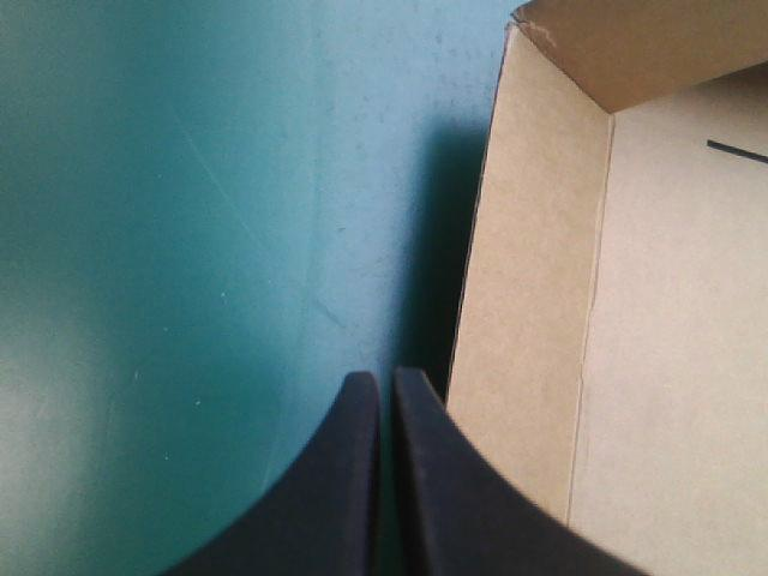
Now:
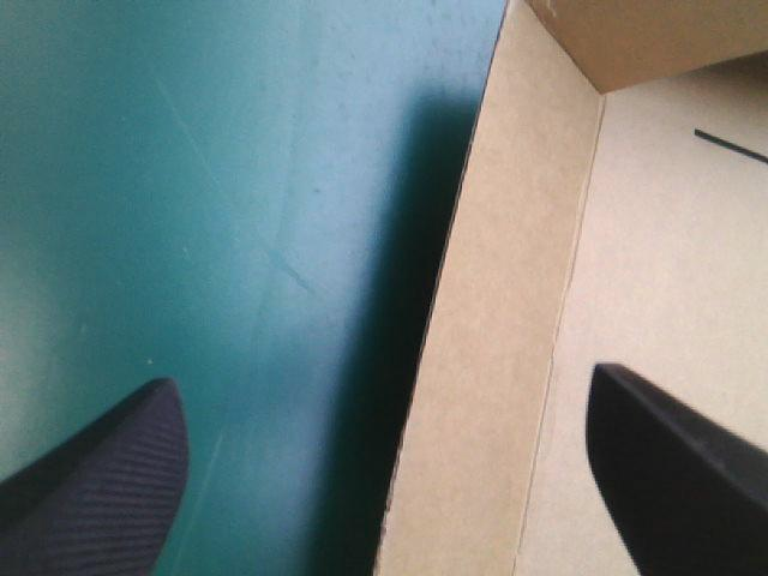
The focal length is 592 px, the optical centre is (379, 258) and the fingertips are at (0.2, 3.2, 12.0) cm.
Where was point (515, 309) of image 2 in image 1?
[539, 331]
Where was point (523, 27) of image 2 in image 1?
[525, 59]
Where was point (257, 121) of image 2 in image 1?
[281, 168]
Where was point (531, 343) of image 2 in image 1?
[558, 365]
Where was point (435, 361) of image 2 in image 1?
[462, 389]
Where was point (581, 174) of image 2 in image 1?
[596, 194]
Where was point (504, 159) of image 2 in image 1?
[516, 187]
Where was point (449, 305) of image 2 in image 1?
[472, 333]
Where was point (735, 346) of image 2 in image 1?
[765, 355]
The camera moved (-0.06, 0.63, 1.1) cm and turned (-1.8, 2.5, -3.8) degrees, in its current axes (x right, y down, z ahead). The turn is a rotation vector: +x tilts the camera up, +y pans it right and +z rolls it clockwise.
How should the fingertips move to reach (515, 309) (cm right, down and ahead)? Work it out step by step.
Same point in image 1: (539, 331)
Lens distortion: small
With the camera's turn undone = (539, 331) rotated by (1.8, -2.5, 3.8) degrees = (507, 321)
Parallax in y = 321 - 309 = 12 px
Pixels from centre = 321 - 258 = 63 px
Depth = (focal length * move down - pixels from centre * move ahead) / parallax = (592 * 0.63 - 63 * 1.1) / 12 = (372.96 - 69.3) / 12 = 303.66 / 12 = 25.3 cm
Right of the camera = (x - centre x) * depth / focal length = (515 - 379) * 25.3 / 592 = 5.8 cm
Down from the camera = (y - centre y) * depth / focal length = (309 - 258) * 25.3 / 592 = 2.2 cm
Offset = (right, down, depth) - fingertips = (5.8, 2.2, 25.3) - (0.2, 3.2, 12.0) = (5.6, -1.0, 13.3) cm
Between the fingers? no
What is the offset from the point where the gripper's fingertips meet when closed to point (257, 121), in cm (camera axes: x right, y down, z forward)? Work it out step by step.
Same point in image 1: (281, 168)
Lens distortion: small
With the camera's turn undone = (281, 168) rotated by (1.8, -2.5, 3.8) degrees = (261, 141)
Parallax in y = 141 - 121 = 20 px
Pixels from centre = 141 - 258 = -117 px
Depth = (focal length * move down - pixels from centre * move ahead) / parallax = (592 * 0.63 - (-117) * 1.1) / 20 = (372.96 - (-128.7)) / 20 = 501.66 / 20 = 25.1 cm
Right of the camera = (x - centre x) * depth / focal length = (257 - 379) * 25.1 / 592 = -5.2 cm
Down from the camera = (y - centre y) * depth / focal length = (121 - 258) * 25.1 / 592 = -5.8 cm
Offset = (right, down, depth) - fingertips = (-5.2, -5.8, 25.1) - (0.2, 3.2, 12.0) = (-5.4, -9.0, 13.1) cm
Between the fingers? no
